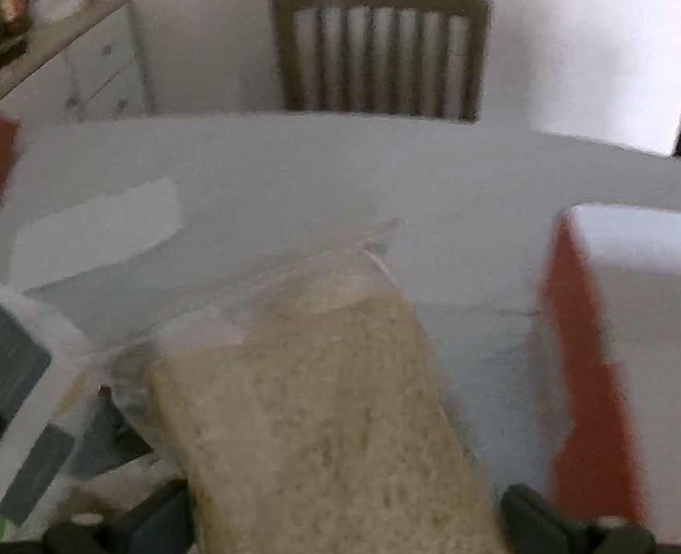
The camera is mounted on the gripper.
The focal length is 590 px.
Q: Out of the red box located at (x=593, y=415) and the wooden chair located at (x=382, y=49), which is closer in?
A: the red box
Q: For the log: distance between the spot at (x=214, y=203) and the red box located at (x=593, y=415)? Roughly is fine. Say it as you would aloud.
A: thirty-eight centimetres
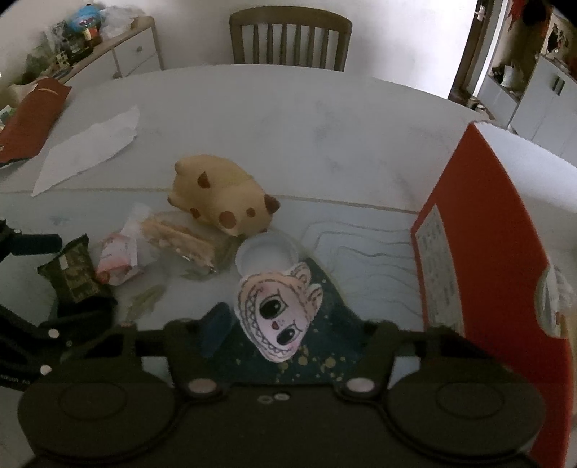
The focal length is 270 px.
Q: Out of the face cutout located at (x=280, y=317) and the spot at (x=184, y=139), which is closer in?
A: the face cutout located at (x=280, y=317)
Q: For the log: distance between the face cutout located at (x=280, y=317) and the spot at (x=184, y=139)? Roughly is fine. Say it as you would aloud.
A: twenty-three centimetres
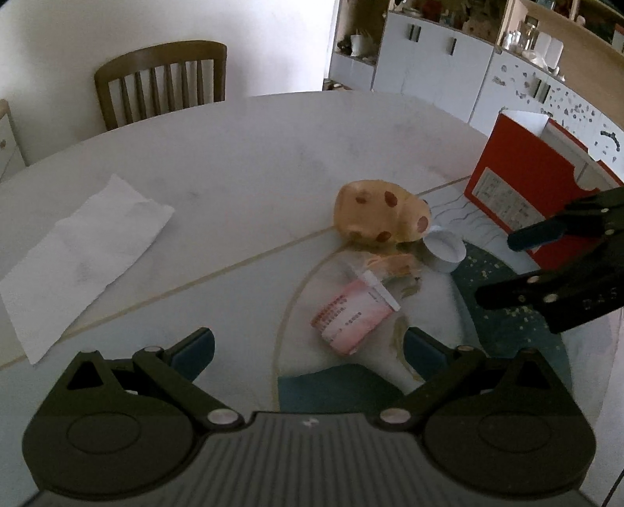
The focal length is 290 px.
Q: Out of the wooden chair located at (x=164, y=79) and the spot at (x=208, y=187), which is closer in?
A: the spot at (x=208, y=187)
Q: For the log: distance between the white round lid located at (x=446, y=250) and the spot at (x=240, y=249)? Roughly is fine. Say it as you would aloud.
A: sixteen centimetres
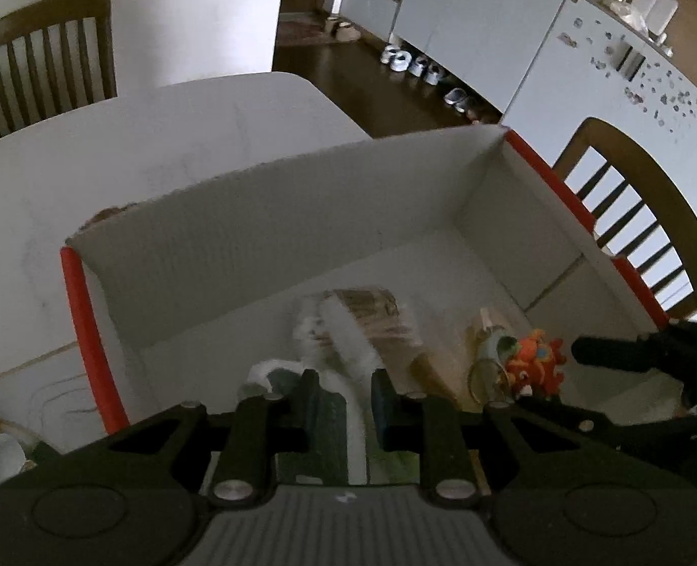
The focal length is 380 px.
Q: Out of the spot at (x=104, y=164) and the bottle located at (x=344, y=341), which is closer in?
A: the bottle located at (x=344, y=341)
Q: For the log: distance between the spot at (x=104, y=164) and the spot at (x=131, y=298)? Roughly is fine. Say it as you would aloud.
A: twenty centimetres
